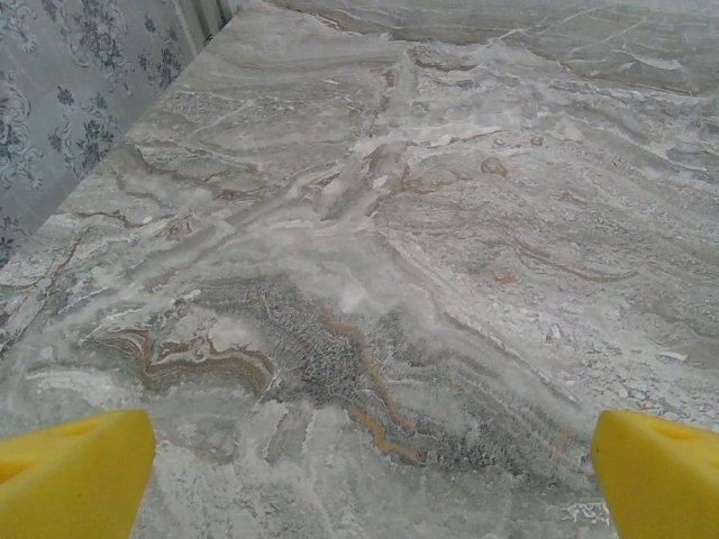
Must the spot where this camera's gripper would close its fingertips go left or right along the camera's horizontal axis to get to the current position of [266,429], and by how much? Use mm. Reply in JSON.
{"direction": "left", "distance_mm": 37}

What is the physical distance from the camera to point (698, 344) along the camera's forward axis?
0.537 feet

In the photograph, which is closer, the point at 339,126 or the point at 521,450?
the point at 521,450

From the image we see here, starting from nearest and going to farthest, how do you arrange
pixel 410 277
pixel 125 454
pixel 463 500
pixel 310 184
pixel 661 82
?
1. pixel 125 454
2. pixel 463 500
3. pixel 410 277
4. pixel 310 184
5. pixel 661 82

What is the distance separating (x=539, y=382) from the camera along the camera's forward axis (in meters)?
0.16

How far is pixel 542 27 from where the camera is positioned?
330 millimetres

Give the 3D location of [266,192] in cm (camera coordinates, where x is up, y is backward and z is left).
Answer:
(4.2, -23.9, 5.3)

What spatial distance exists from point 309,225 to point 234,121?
11.4 cm

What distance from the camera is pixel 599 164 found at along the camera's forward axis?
0.754 ft

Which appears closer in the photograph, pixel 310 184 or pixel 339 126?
pixel 310 184

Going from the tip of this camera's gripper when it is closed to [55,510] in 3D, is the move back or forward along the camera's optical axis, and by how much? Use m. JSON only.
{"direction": "back", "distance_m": 0.026}

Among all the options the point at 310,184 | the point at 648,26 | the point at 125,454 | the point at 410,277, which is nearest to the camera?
the point at 125,454

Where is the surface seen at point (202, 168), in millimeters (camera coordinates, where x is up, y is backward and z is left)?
(59, -258, 95)

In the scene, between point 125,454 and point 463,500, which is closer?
point 125,454

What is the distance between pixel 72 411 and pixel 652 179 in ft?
0.92

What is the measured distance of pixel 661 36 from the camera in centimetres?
30.6

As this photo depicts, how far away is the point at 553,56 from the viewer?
30.2cm

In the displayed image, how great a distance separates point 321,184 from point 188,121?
0.394 feet

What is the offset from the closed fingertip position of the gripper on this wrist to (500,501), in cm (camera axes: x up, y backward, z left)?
(-3.8, -4.4, -4.1)

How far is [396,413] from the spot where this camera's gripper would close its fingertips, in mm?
67

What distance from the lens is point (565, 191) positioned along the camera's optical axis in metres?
0.22

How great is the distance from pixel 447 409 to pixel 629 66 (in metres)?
0.27

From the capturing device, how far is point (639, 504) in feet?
0.26

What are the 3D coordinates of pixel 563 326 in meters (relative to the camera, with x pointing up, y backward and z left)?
(-0.022, -0.173, -0.078)

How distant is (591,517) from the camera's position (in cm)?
13.2

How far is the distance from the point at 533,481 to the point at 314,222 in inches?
5.73

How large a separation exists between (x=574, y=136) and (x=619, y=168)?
0.109ft
